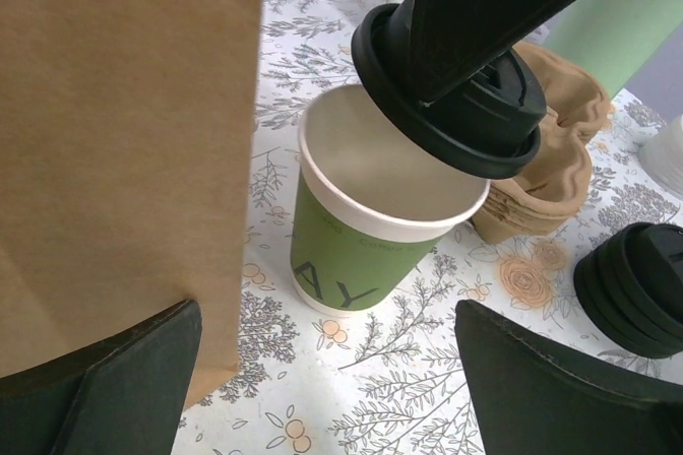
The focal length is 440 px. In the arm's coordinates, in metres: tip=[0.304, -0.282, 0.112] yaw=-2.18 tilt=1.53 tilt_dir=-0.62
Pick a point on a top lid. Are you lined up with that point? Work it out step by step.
Top lid: pixel (451, 85)
Going straight down, the gripper lands at: (282, 398)
Offset right in the picture ≈ 0.026 m
Offset up in the picture ≈ 0.051 m
Picture right, in the arm's axes = (cos(yaw), sin(yaw)) = (cos(-2.18), sin(-2.18)) = (-0.572, -0.820)
Picture up, in the arm's axes = (-sin(yaw), cos(yaw)) = (0.820, -0.572)
Move = offset right × picture right + offset up × picture up = 0.026 × (-0.572, -0.820) + 0.051 × (0.820, -0.572) = (0.027, -0.050) m
New position = tip + move = (0.304, -0.282) + (0.027, -0.050) = (0.331, -0.332) m
Distance to move = √(0.027² + (-0.050)²) = 0.057 m
Lined up (within 0.02 m)? 0.057 ≥ 0.02, so no
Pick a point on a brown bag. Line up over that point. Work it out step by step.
Brown bag: pixel (77, 99)
Going straight down, the gripper lands at: (282, 398)
Offset right in the picture ≈ -0.064 m
Offset up in the picture ≈ -0.008 m (measured parallel to the ground, though from here the point appears above the landing spot)
Picture right, in the arm's axes = (cos(yaw), sin(yaw)) = (cos(-2.18), sin(-2.18)) = (-0.572, -0.820)
Picture up, in the arm's axes = (-sin(yaw), cos(yaw)) = (0.820, -0.572)
Move = offset right × picture right + offset up × picture up = -0.064 × (-0.572, -0.820) + (-0.008) × (0.820, -0.572) = (0.030, 0.057) m
New position = tip + move = (0.304, -0.282) + (0.030, 0.057) = (0.334, -0.225) m
Distance to move = √(0.030² + 0.057²) = 0.064 m
Lined up already (within 0.02 m)? 0.064 ≥ 0.02, so no
